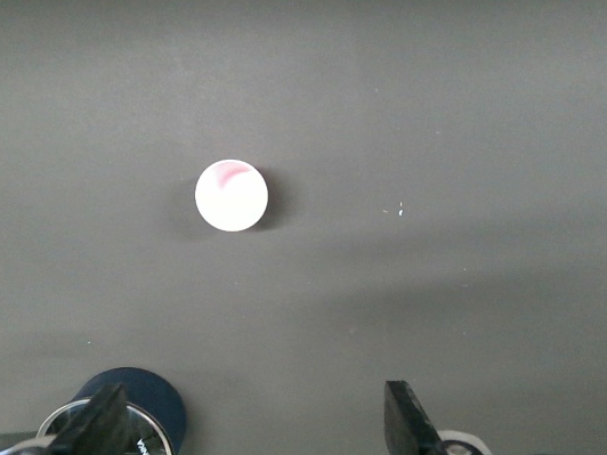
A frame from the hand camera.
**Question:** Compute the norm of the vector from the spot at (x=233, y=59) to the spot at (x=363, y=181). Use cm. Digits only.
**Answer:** 20.9

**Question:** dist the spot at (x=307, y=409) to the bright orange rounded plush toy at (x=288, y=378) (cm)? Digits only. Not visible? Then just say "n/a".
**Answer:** n/a

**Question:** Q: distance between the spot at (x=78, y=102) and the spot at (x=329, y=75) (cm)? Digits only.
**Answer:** 30.0

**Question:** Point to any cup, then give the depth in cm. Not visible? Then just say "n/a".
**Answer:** (x=231, y=195), 53.2 cm

